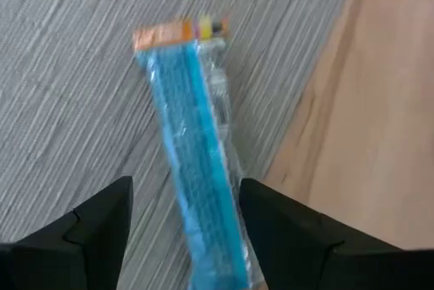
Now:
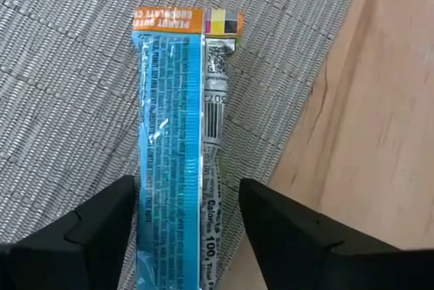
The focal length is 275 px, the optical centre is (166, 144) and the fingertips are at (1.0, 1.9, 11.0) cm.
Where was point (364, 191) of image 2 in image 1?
[346, 187]
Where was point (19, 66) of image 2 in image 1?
[46, 79]
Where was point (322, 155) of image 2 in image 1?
[310, 156]
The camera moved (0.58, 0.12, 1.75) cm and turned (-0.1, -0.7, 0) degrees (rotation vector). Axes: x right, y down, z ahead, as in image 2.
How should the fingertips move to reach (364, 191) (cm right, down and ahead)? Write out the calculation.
In image 1: (346, 187)
Lens distortion: small
Without the rotation = (346, 187) rotated by (0.1, 0.7, 0) degrees = (351, 187)
Parallax in x = 351 - 364 = -13 px
Pixels from centre = 351 - 166 = 185 px
Depth = (focal length * move right - pixels from centre * move ahead) / parallax = (275 * 0.58 - 185 * 1.75) / (-13) = (159.5 - 323.75) / (-13) = -164.25 / (-13) = 12.6 cm
Right of the camera = (x - centre x) * depth / focal length = (364 - 166) * 12.6 / 275 = 9.1 cm
Down from the camera = (y - centre y) * depth / focal length = (191 - 144) * 12.6 / 275 = 2.2 cm
From the fingertips = (right, down, depth) - fingertips = (9.1, 2.2, 12.6) - (1.0, 1.9, 11.0) = (8.1, 0.3, 1.6) cm
If I closed now, would that point be between the fingertips? no
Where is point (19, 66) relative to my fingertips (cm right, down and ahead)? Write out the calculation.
In image 1: (46, 79)
Lens distortion: small
Without the rotation = (46, 79) rotated by (0.1, 0.7, 0) degrees = (50, 79)
Parallax in x = 50 - 19 = 31 px
Pixels from centre = 50 - 166 = -116 px
Depth = (focal length * move right - pixels from centre * move ahead) / parallax = (275 * 0.58 - (-116) * 1.75) / 31 = (159.5 - (-203)) / 31 = 362.5 / 31 = 11.7 cm
Right of the camera = (x - centre x) * depth / focal length = (19 - 166) * 11.7 / 275 = -6.3 cm
Down from the camera = (y - centre y) * depth / focal length = (66 - 144) * 11.7 / 275 = -3.3 cm
From the fingertips = (right, down, depth) - fingertips = (-6.3, -3.3, 11.7) - (1.0, 1.9, 11.0) = (-7.3, -5.2, 0.7) cm
If I closed now, would that point be between the fingertips? no
